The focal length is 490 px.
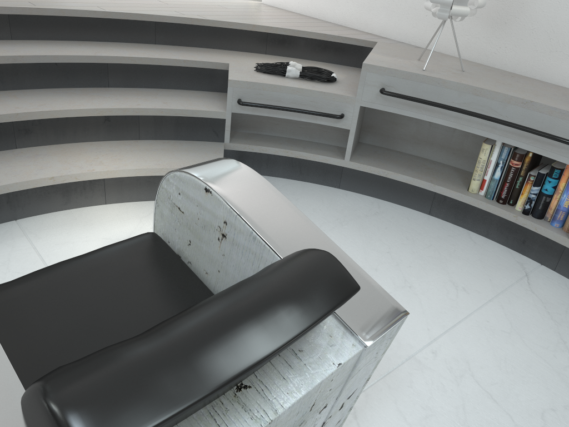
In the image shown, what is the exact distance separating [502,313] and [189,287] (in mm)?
1314

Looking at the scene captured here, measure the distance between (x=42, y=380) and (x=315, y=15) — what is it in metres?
3.44

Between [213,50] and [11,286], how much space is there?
7.41ft

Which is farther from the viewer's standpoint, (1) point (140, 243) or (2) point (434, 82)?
(2) point (434, 82)

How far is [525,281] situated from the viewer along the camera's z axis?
2.14 metres

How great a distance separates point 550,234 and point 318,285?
5.96 ft

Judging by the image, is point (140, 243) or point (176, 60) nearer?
point (140, 243)

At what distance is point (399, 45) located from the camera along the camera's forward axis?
9.76 feet

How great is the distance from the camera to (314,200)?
8.42 ft

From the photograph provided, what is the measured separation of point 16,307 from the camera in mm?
1047

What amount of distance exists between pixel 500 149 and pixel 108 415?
2.20 m

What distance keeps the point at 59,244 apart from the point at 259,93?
1205 mm

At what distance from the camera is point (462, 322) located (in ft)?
6.04

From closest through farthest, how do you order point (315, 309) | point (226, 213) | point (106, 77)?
point (315, 309), point (226, 213), point (106, 77)

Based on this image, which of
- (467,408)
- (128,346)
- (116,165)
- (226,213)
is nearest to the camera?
(128,346)

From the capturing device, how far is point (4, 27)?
2652 millimetres

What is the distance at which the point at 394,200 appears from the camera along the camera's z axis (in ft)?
8.67

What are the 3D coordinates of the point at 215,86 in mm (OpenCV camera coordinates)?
(-402, -652, 2864)

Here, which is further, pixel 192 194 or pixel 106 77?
pixel 106 77

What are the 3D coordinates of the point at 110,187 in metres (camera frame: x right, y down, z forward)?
(-0.80, -0.05, 2.26)

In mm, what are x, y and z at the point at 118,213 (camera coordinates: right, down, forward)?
(-752, 68, 2233)

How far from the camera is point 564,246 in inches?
85.7

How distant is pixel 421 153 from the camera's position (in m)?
2.82
